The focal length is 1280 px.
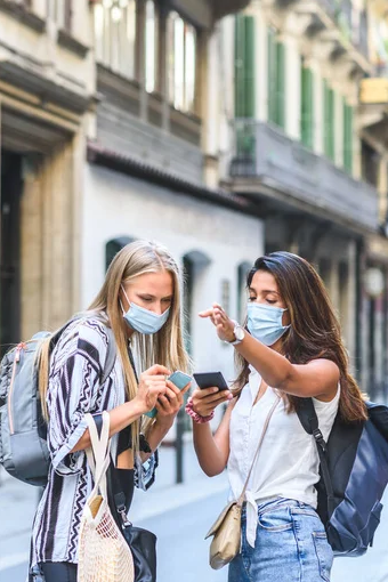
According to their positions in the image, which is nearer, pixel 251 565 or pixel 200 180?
pixel 251 565

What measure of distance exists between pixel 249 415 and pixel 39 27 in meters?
11.5

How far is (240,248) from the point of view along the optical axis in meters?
23.3

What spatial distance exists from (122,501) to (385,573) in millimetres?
4981

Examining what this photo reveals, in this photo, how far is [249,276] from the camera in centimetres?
380

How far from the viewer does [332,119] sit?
1224 inches

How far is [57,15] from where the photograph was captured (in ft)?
50.6

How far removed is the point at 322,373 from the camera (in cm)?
366

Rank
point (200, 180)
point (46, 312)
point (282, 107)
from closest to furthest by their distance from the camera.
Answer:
point (46, 312), point (200, 180), point (282, 107)

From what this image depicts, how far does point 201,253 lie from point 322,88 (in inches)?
400

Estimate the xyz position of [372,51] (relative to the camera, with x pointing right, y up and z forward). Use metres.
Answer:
(5.18, 6.93, 36.97)

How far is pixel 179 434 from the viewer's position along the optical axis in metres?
13.3

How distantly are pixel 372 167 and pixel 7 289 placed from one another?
75.0 feet

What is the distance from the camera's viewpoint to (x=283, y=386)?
3492mm

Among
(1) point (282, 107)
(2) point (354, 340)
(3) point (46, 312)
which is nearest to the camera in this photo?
(3) point (46, 312)

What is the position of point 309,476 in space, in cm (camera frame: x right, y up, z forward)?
(34, -54, 371)

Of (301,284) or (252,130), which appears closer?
(301,284)

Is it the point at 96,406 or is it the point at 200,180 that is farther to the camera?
the point at 200,180

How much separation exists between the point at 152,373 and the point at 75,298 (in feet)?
40.9

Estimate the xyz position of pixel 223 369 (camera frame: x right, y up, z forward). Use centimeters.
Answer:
(51, -138, 2255)

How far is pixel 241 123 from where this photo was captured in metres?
22.6

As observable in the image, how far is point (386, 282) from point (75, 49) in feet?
79.6

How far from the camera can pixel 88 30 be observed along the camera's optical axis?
16.3 meters
